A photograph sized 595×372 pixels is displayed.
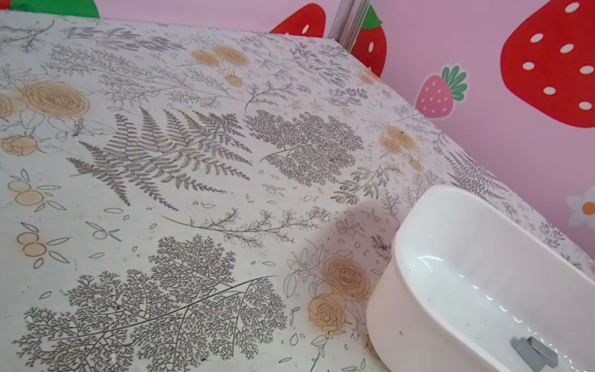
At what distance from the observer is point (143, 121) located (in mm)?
339

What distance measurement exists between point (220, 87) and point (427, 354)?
0.32 meters

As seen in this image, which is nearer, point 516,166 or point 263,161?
point 263,161

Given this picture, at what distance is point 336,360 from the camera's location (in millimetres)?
227

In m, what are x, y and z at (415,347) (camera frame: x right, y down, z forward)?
(0.068, 0.086, 0.207)

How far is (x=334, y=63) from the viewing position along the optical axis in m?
0.62

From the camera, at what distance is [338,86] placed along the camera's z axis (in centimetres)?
55.6

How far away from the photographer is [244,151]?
359 millimetres

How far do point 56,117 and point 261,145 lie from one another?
0.491ft

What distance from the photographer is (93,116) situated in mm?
322

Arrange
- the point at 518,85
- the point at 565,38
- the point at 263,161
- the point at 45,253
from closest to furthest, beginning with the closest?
1. the point at 45,253
2. the point at 263,161
3. the point at 565,38
4. the point at 518,85

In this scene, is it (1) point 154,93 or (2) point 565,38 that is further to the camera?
(2) point 565,38

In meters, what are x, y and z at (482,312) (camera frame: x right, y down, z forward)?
(0.157, 0.100, 0.307)

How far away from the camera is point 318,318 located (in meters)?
0.25

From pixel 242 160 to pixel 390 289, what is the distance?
0.583 feet

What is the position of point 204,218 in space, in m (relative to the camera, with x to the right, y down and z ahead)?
(-0.062, 0.023, 0.281)

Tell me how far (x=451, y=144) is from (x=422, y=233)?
319 mm

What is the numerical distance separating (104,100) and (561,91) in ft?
1.83

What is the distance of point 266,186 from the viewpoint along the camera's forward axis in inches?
13.10

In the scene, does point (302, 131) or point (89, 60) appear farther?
point (302, 131)

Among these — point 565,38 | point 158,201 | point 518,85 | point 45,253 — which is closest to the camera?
point 45,253

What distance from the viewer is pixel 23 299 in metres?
0.20

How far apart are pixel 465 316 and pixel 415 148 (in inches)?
10.03
